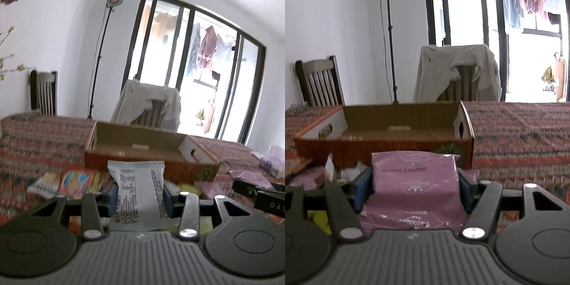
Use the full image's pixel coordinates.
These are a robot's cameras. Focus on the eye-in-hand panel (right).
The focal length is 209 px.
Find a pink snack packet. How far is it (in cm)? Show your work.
Location: (416, 173)
Opposite edges: (373, 188), (460, 192)
Size in pixels = sqrt((460 - 373)**2 + (192 - 188)**2) = 87 px
Actual size ~ 4.9 cm
Distance from the camera = focal length * actual size / size in pixels = 209 * 4.9 / 87 = 11.8 cm
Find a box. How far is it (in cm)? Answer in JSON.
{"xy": [385, 141], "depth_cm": 32.4}
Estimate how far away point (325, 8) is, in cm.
116.0
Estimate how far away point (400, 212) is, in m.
0.106
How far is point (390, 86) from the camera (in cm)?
204.9
